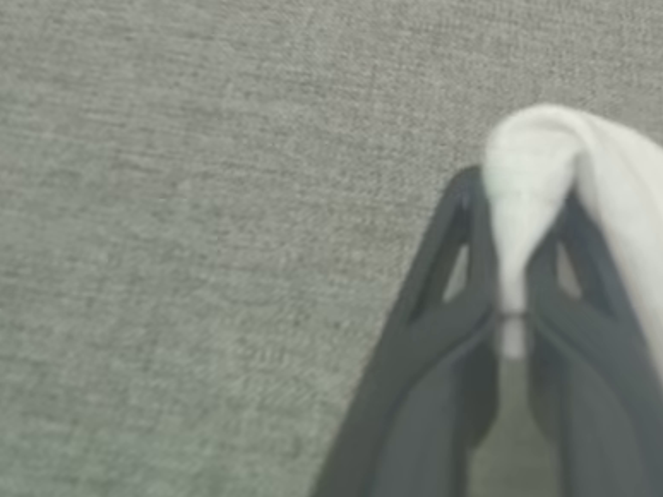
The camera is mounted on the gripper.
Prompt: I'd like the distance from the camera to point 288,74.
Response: 0.158 m

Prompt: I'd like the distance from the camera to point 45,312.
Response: 0.137 m

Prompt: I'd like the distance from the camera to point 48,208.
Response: 0.146 m

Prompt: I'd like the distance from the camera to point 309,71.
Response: 0.159 m

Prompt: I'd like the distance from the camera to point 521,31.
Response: 0.164 m

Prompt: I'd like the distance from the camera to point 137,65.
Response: 0.160 m

